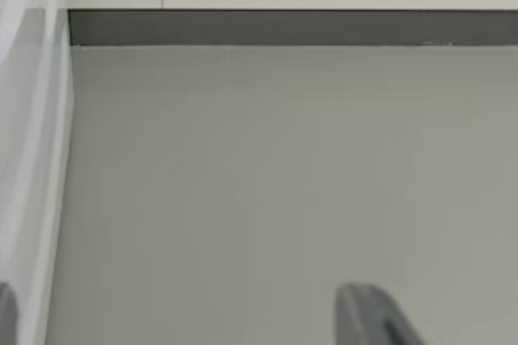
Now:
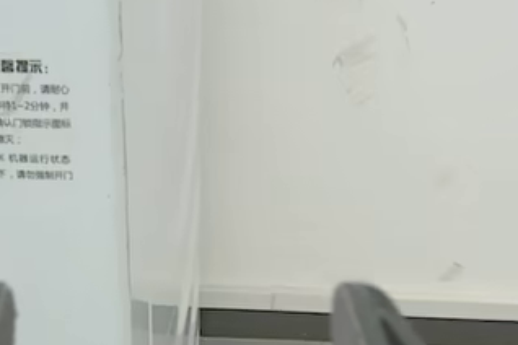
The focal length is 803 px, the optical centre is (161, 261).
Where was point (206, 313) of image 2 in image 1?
[77, 15]
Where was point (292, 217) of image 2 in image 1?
out of view
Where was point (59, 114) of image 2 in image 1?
out of view
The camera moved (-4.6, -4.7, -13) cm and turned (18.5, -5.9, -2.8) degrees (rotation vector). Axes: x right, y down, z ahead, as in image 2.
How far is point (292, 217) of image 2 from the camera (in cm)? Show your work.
Same point in image 1: out of view, so can't triangulate
Depth by eye ≈ 96.9 cm
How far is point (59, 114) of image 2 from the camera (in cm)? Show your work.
Same point in image 1: out of view, so can't triangulate
Depth by eye ≈ 29.6 cm
